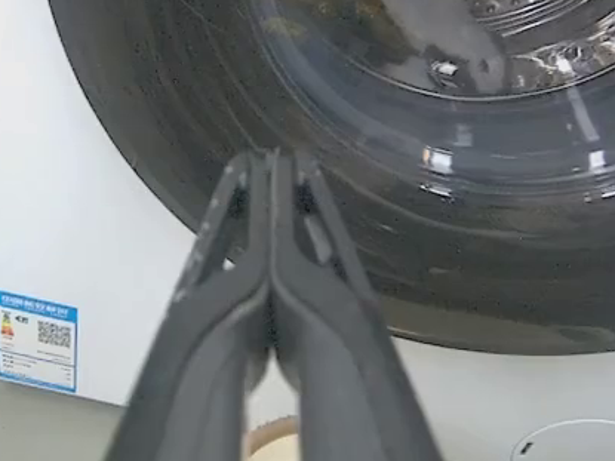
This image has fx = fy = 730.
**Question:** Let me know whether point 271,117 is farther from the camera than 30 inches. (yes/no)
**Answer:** no

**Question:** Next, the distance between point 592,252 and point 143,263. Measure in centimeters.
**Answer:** roughly 29.3 centimeters

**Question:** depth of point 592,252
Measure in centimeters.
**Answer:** roughly 41.8 centimeters

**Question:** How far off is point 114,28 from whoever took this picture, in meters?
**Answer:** roughly 0.365 meters

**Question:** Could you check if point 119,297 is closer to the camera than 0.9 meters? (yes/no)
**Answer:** yes

